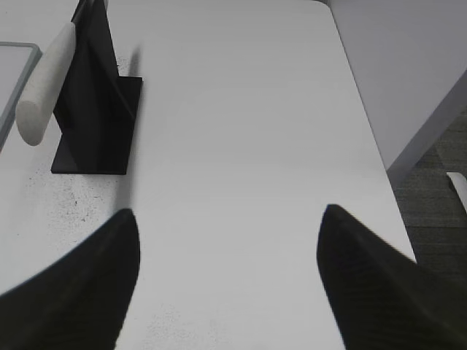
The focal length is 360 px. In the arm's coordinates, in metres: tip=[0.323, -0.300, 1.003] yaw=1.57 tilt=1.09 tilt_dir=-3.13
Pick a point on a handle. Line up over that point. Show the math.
Handle: pixel (44, 80)
Spot straight below the gripper: below the picture
Error right in the picture: about -0.136 m
Error up in the picture: about 0.159 m
Picture right, in the arm's axes = (cos(yaw), sin(yaw)) = (cos(1.57), sin(1.57)) = (0.001, 1.000)
Picture up, in the arm's axes = (-sin(yaw), cos(yaw)) = (-1.000, 0.001)
Move = error right * picture right + error up * picture up = -0.136 * (0.001, 1.000) + 0.159 * (-1.000, 0.001) = (-0.159, -0.136) m
New position = tip + move = (0.323, -0.300) + (-0.159, -0.136) = (0.164, -0.436) m
Distance to move = sqrt((-0.159)^2 + (-0.136)^2) = 0.209 m
Already lined up (within 0.02 m)? 0.209 >= 0.02, so no
